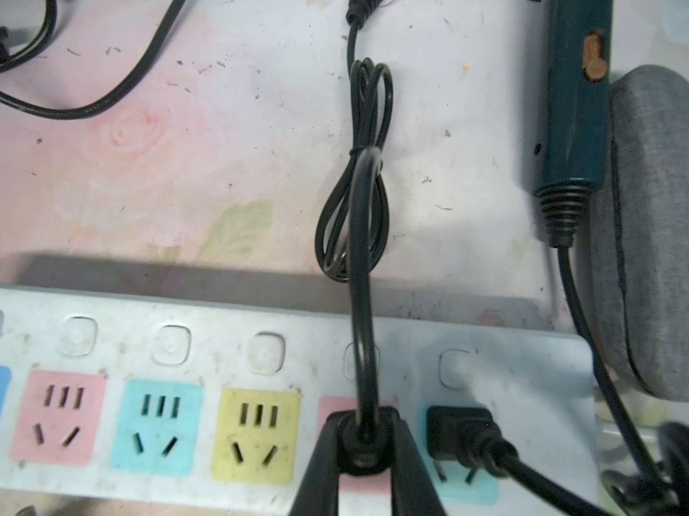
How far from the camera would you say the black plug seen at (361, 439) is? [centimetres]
About 7.7cm.
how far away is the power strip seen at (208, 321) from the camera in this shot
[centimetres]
About 12.8cm.
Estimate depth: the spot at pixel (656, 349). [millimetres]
About 118mm.
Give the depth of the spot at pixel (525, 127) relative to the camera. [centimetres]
About 17.5cm.
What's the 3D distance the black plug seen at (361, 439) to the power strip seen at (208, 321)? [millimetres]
About 84mm.
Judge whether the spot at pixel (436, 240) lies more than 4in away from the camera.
Yes.
